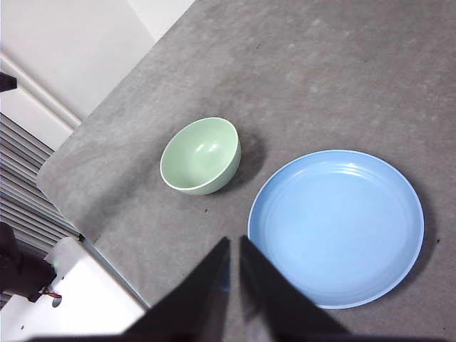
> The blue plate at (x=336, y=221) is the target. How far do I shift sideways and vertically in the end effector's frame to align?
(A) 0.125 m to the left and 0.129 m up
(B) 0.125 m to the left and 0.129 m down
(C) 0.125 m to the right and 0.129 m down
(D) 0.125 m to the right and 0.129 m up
C
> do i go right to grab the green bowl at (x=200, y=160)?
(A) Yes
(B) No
B
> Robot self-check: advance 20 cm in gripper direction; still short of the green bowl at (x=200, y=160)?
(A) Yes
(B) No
A
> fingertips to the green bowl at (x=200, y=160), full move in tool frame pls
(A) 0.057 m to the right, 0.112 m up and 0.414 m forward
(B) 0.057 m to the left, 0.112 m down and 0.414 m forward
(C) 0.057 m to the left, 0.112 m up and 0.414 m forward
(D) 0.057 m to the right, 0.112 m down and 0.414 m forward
B
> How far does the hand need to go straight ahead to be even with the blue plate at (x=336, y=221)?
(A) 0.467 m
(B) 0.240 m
B
